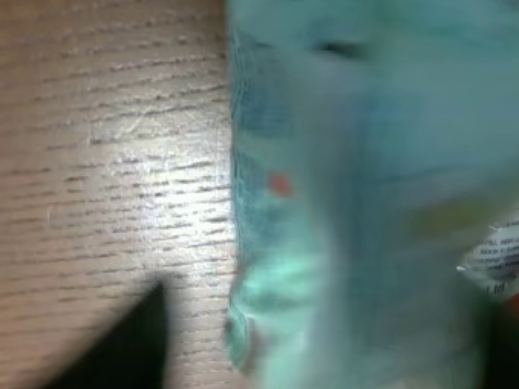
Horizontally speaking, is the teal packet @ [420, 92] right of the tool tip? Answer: Yes
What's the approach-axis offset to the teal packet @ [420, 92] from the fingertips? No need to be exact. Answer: About 1 inch
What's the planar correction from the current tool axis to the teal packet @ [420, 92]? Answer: Right by 26 mm, up by 34 mm
